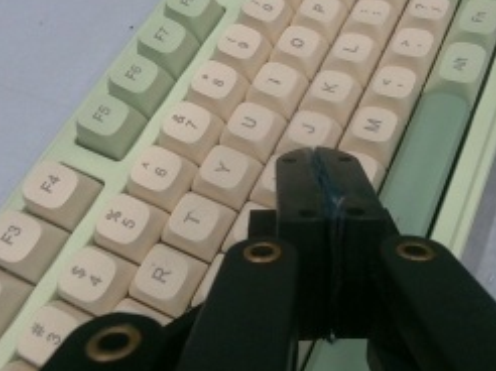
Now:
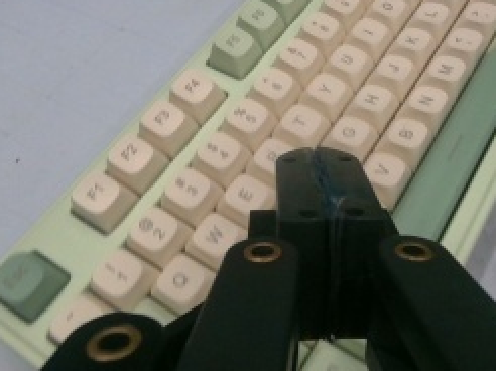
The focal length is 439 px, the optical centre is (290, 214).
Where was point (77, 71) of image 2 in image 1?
out of view
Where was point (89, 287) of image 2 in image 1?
out of view
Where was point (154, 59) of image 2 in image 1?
[32, 121]
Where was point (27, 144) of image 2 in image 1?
out of view
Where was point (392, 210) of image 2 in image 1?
hidden
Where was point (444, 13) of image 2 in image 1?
[367, 47]
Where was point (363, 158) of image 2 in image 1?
hidden
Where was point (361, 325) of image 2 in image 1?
on the gripper
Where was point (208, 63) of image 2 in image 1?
[79, 140]
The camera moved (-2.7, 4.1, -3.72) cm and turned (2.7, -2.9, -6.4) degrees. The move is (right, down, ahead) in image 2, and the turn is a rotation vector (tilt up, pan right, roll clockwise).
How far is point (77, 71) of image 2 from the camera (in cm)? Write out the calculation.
Match in image 1: out of view, so can't triangulate
Depth ≈ 24.6 cm
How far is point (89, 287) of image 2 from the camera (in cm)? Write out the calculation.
Match in image 1: out of view, so can't triangulate
Depth ≈ 14.9 cm
